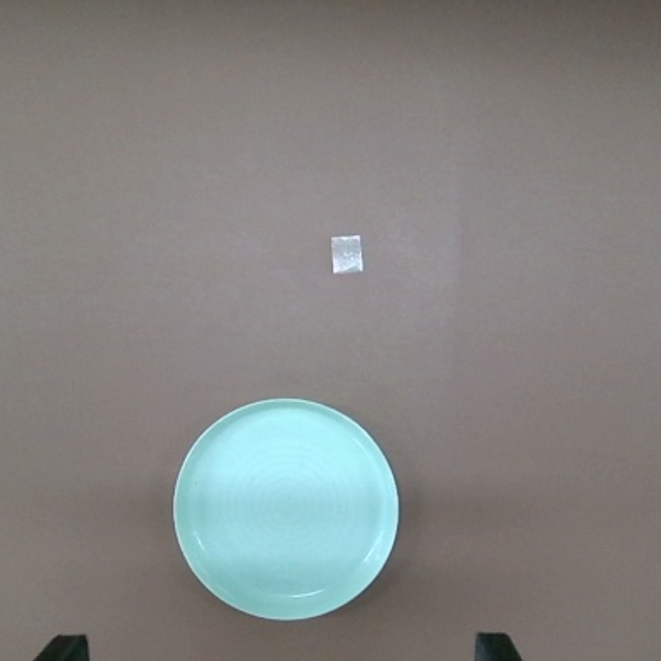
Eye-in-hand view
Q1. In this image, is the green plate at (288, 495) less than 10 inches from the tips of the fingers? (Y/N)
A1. N

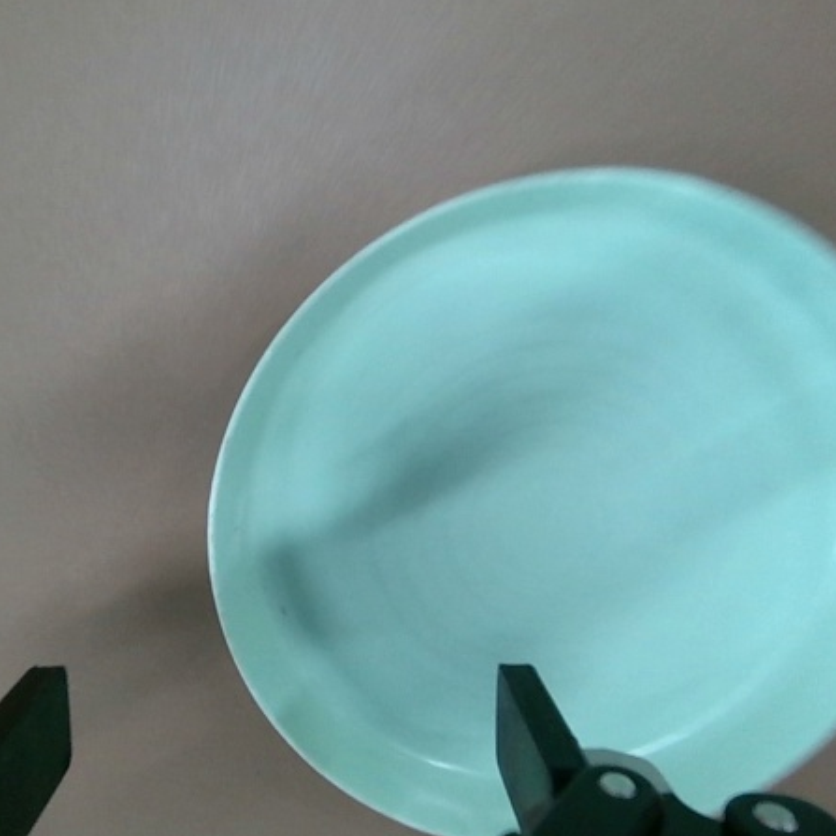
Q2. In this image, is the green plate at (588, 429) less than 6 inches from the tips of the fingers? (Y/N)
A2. Y

